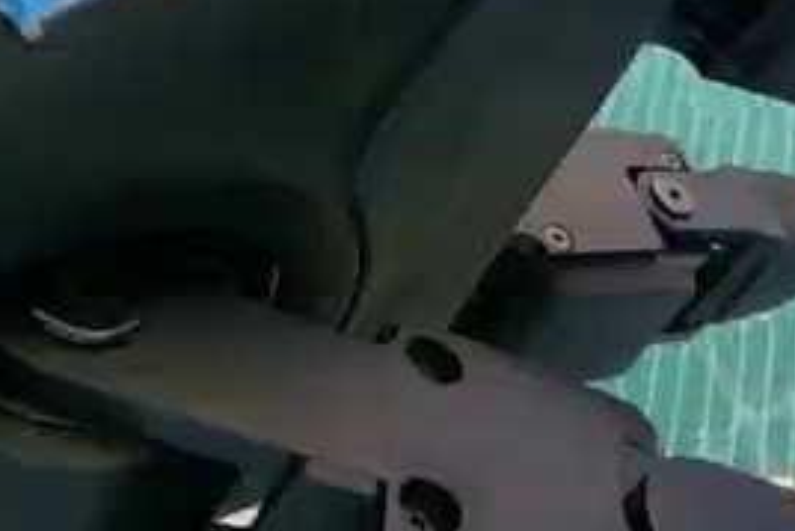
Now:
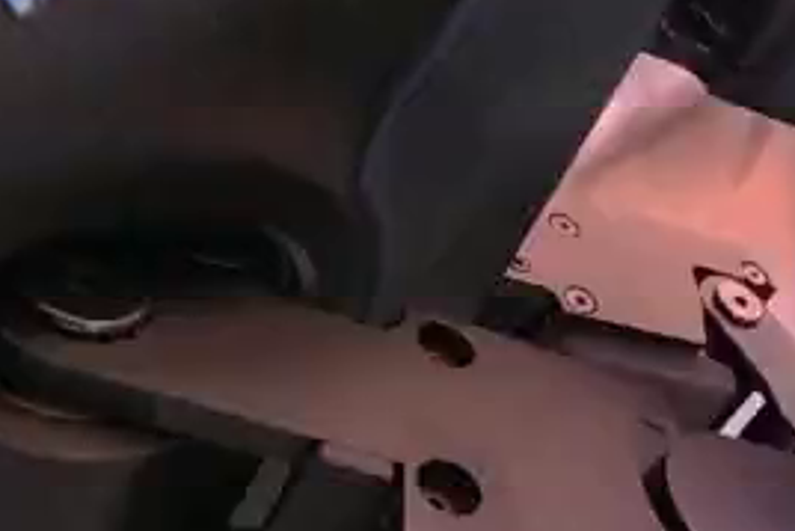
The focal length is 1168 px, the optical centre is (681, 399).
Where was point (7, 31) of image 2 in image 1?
on the gripper
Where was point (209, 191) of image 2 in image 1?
on the gripper
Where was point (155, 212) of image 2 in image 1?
on the gripper
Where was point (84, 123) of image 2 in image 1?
on the gripper
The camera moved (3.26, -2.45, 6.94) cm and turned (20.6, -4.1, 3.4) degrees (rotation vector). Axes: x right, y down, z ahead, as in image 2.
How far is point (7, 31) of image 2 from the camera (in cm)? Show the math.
In image 1: it moves with the camera, so can't triangulate
Estimated depth ≈ 5.1 cm
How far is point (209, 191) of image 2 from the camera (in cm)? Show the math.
In image 1: it moves with the camera, so can't triangulate
Estimated depth ≈ 6.3 cm
